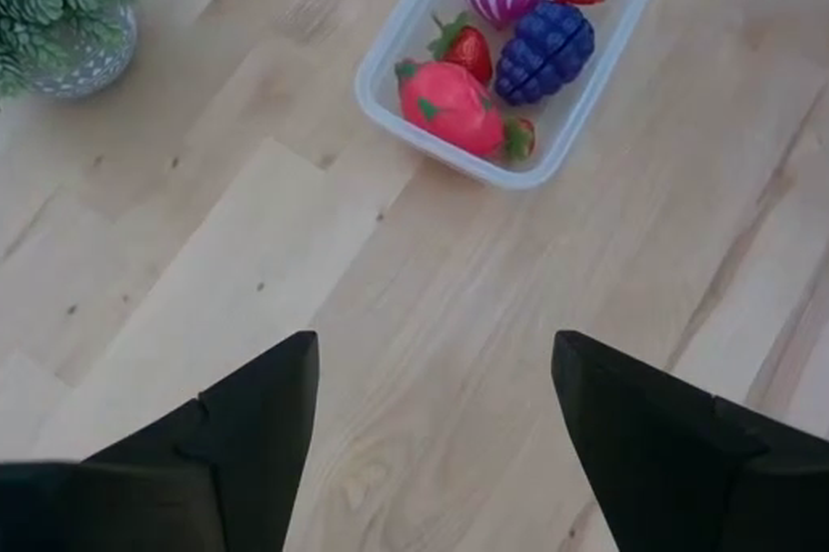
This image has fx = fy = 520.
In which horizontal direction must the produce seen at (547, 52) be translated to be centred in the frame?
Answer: Left
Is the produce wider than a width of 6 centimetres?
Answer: No
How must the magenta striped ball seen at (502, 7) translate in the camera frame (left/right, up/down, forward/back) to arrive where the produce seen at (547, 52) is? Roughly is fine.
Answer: Right: 2 centimetres, down: 3 centimetres, back: 1 centimetre
